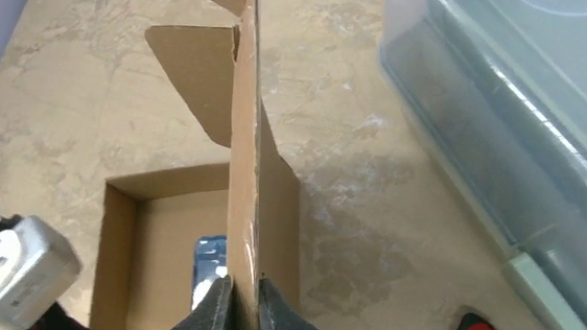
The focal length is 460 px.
### How far forward until the jaws are level with the translucent plastic toolbox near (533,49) in metres?
0.086 m

### In which direction and by how much should the end effector translate sideways to align with the translucent plastic toolbox in metres?
Right by 0.118 m

